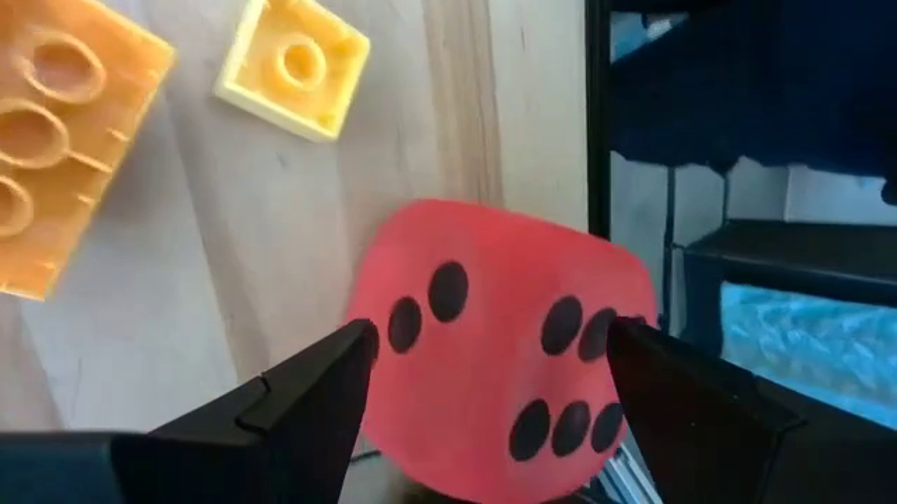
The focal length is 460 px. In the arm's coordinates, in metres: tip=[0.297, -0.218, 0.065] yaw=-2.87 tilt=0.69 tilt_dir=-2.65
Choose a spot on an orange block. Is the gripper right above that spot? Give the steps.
Orange block: at (56, 133)
Going straight down, the gripper lands at: (457, 319)
Error right in the image ≈ -0.077 m
Error up in the image ≈ 0.048 m
Image right, in the arm's axes = (cos(yaw), sin(yaw)) = (cos(-2.87), sin(-2.87)) = (-0.963, -0.268)
Image up, in the arm's axes = (-sin(yaw), cos(yaw)) = (0.268, -0.963)
Move = error right × image right + error up × image up = -0.077 × (-0.963, -0.268) + 0.048 × (0.268, -0.963) = (0.087, -0.026) m
New position = tip + move = (0.297, -0.218) + (0.087, -0.026) = (0.384, -0.244) m
Length of the move = √(0.087² + (-0.026)²) = 0.091 m
Lined up (within 0.02 m)? 0.091 ≥ 0.02, so no
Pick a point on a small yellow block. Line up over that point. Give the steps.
Small yellow block: at (292, 65)
Going straight down, the gripper lands at: (457, 319)
Error right in the image ≈ -0.024 m
Error up in the image ≈ 0.068 m
Image right, in the arm's axes = (cos(yaw), sin(yaw)) = (cos(-2.87), sin(-2.87)) = (-0.963, -0.268)
Image up, in the arm's axes = (-sin(yaw), cos(yaw)) = (0.268, -0.963)
Move = error right × image right + error up × image up = -0.024 × (-0.963, -0.268) + 0.068 × (0.268, -0.963) = (0.041, -0.059) m
New position = tip + move = (0.297, -0.218) + (0.041, -0.059) = (0.338, -0.277) m
Length of the move = √(0.041² + (-0.059)²) = 0.072 m
Lined up before moving (within 0.02 m)? 0.072 ≥ 0.02, so no
